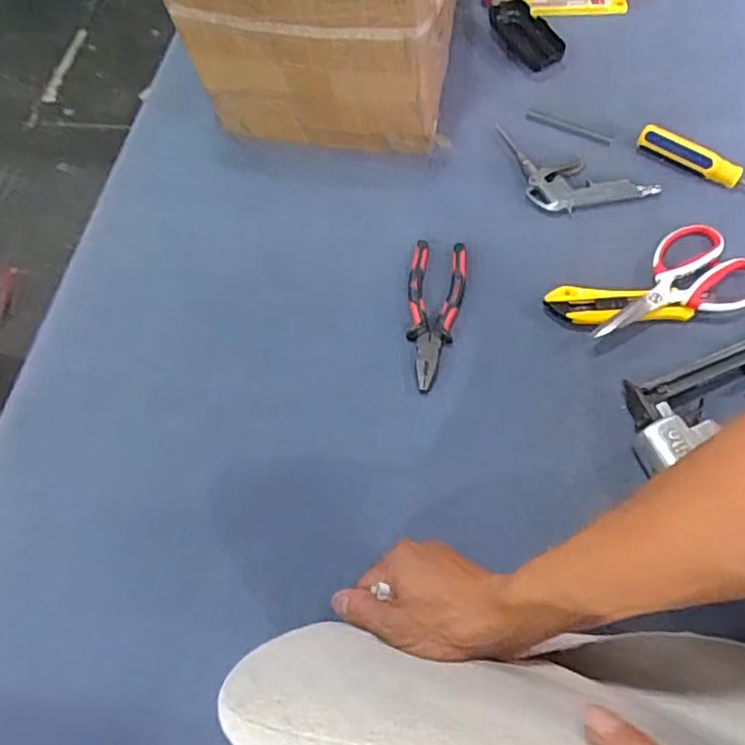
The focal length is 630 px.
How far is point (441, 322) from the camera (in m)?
0.581
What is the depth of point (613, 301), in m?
0.579
